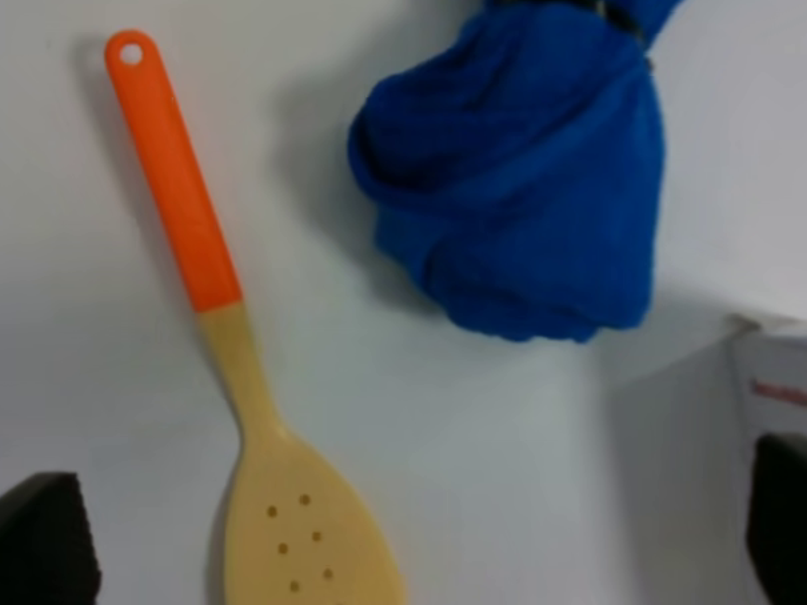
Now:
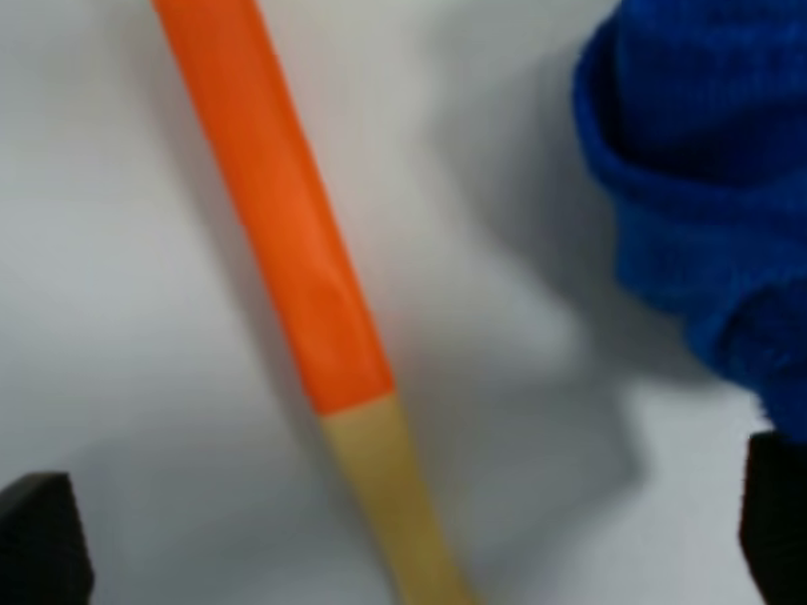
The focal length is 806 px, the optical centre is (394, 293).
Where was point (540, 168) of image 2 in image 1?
[338, 183]
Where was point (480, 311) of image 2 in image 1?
[303, 265]
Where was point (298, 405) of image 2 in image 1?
[192, 320]
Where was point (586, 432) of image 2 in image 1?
[365, 337]
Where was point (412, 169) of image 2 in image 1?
[263, 181]
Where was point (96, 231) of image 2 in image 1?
[69, 213]
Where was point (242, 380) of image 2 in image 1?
[157, 305]
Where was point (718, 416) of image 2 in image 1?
[441, 328]
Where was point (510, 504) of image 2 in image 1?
[320, 380]
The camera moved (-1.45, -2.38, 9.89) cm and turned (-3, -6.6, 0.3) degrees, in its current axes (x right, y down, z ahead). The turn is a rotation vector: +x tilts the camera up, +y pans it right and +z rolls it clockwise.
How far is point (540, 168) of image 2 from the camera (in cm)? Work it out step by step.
Match in image 1: (338, 183)
Lens distortion: small
Without the rotation = (338, 183) rotated by (3, 6.6, -0.3) degrees = (430, 140)
Shift in x = 430 - 540 = -110 px
Pixels from centre = 430 - 394 = 36 px
Depth = (focal length × move right - pixels from centre × move ahead) / shift = (806 × (-1.45) - 36 × 9.89) / (-110) = (-1168.7 - 356.04) / (-110) = -1524.74 / (-110) = 13.9 cm
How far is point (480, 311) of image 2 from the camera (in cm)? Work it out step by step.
Match in image 1: (303, 265)
Lens distortion: small
Without the rotation = (303, 265) rotated by (3, 6.6, -0.3) degrees = (396, 223)
Shift in y = 223 - 311 = -88 px
Pixels from centre = 223 - 293 = -70 px
Depth = (focal length × move down - pixels from centre × move ahead) / shift = (806 × (-2.38) - (-70) × 9.89) / (-88) = (-1918.28 - (-692.3)) / (-88) = -1225.98 / (-88) = 13.9 cm
